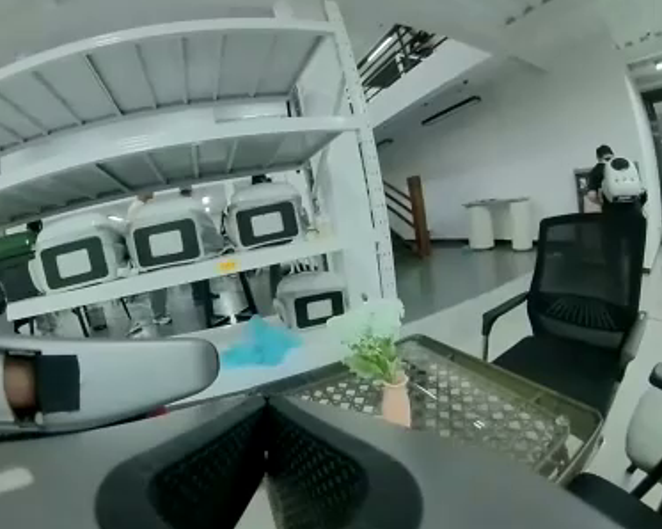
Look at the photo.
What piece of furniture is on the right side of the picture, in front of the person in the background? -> A black mesh-backed office chair.
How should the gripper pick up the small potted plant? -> Hold the pot gently, keep it upright and avoid crushing the leaves.
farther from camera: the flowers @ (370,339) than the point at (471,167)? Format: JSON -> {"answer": false}
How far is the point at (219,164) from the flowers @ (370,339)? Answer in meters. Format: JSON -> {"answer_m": 1.065}
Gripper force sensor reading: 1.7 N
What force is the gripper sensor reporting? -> 1.7 N
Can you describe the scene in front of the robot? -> The view shows a bright indoor workspace with white metal shelving on the left holding several white and black machine-like units. A small potted plant and a blue cloth sit near the middle, close to a basket-like surface with a lattice pattern. Office seating is on the right, with a pale wall and a person further back.
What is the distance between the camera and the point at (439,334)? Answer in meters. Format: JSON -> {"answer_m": 1.943}
